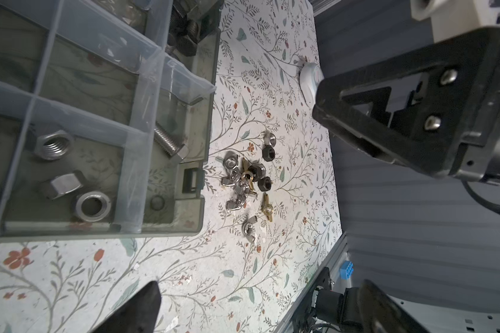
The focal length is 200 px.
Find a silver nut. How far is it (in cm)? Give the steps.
Location: (50, 141)
Edges: (38, 156), (59, 125)
Size in pixels = √((59 - 38)² + (156 - 125)²) = 37 px
Actual size ≈ 2.7 cm
Depth = focal length · actual size / size in pixels = 200 · 2.7 / 37 = 14.6 cm
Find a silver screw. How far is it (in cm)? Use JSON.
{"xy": [432, 125], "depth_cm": 10.7}
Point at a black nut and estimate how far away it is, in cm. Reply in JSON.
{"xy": [263, 188], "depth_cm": 35.4}
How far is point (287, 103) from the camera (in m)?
0.46
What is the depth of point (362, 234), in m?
0.70
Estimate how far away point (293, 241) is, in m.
0.44
